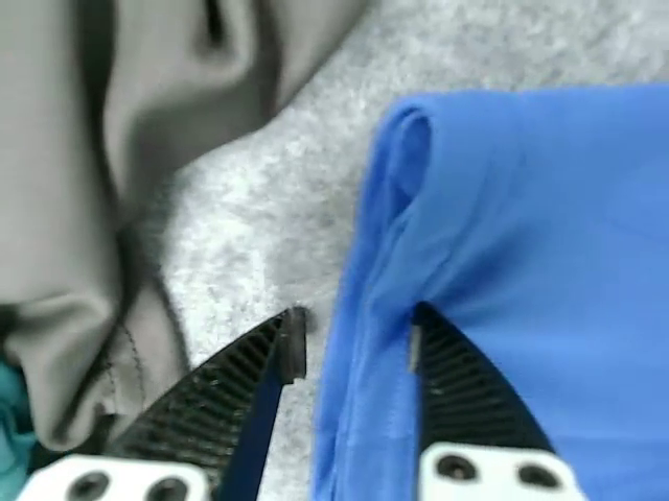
Pixel column 225, row 459 has a depth from the camera of 0.08 m.
The range from the camera to pixel column 353, row 73 is 0.10 m.
The direct distance between pixel column 353, row 73 and pixel column 110, row 270 works out to 0.07 m.
Along the camera's viewing axis, pixel column 32, row 405 is 0.11 m out.
Seen from the camera, pixel column 110, row 270 lies at a depth of 0.10 m.
From the lens, pixel column 247, row 241 is about 0.11 m away.
Looking through the camera, pixel column 267, row 275 is about 0.12 m away.
Pixel column 39, row 315 is at a depth of 0.11 m.
